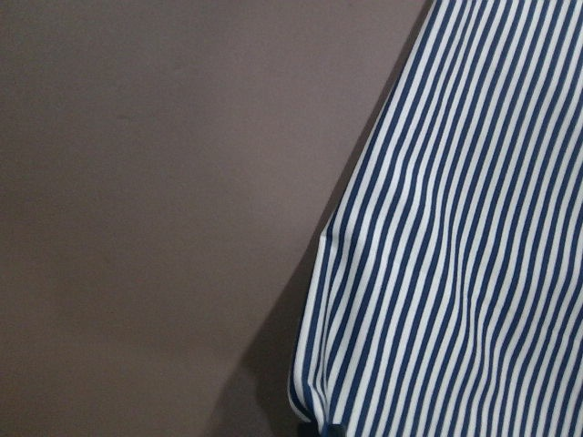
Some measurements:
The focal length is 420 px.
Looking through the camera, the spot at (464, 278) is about 0.203 metres away.
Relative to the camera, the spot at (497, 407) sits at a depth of 0.199 metres.
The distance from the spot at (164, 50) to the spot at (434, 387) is 0.201 metres.
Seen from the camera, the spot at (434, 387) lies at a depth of 0.192 metres.
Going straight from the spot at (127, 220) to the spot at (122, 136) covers 0.040 metres.
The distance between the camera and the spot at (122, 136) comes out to 0.197 metres.
